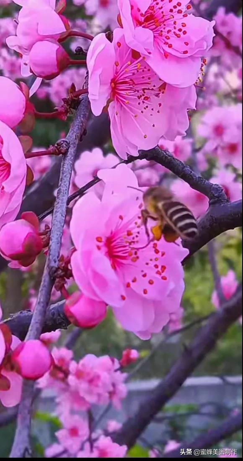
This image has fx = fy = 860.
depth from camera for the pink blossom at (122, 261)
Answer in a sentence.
By my estimate, the pink blossom at (122, 261) is 175mm from the camera.
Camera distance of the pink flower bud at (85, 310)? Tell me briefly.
The pink flower bud at (85, 310) sits 158mm from the camera.
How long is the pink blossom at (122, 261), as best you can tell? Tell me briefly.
End to end, the pink blossom at (122, 261) spans about 34mm.
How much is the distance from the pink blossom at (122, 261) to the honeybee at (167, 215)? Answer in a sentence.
The distance from the pink blossom at (122, 261) to the honeybee at (167, 215) is 16mm.
